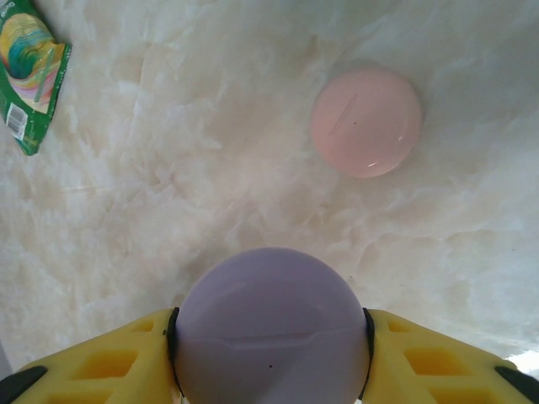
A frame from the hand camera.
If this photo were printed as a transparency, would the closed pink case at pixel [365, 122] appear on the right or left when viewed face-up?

right

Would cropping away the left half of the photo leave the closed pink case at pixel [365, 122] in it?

yes

